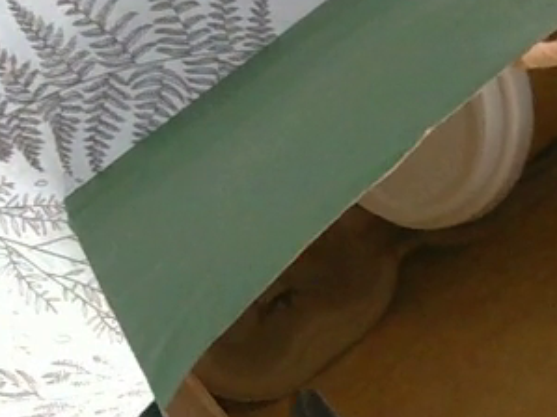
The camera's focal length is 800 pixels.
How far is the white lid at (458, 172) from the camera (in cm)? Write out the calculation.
Actual span ~ 6.9 cm
Edge pixels: (404, 226), (532, 99)
Apparent span = sqrt((532 - 404)**2 + (226 - 99)**2) = 180 px
Distance = focal length * actual span / apparent span = 800 * 6.9 / 180 = 30.7 cm
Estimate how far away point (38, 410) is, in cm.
37.4
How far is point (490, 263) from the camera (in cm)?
33.7
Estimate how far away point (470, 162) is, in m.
0.288
